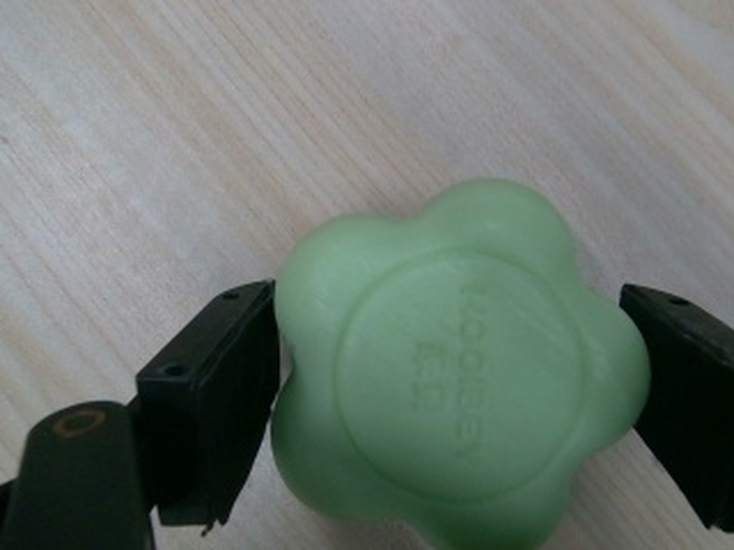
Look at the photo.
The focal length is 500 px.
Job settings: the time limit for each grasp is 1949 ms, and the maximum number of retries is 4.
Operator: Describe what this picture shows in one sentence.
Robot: A green flower-shaped object with raised or stamped lettering sits between the two black jaws of a gripper, above a light wood-grain surface.
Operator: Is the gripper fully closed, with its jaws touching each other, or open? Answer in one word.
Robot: Open
Operator: Taking depth into account, what's the distance between the green flower-shaped soap at column 462, row 367 and the surface at column 166, row 477? Reply in plain English.
Robot: The real-world distance between the green flower-shaped soap at column 462, row 367 and the surface at column 166, row 477 is approximately 4.0 cm.
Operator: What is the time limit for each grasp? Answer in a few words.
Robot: 1949 ms
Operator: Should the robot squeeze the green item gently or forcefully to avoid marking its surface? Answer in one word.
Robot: Gently
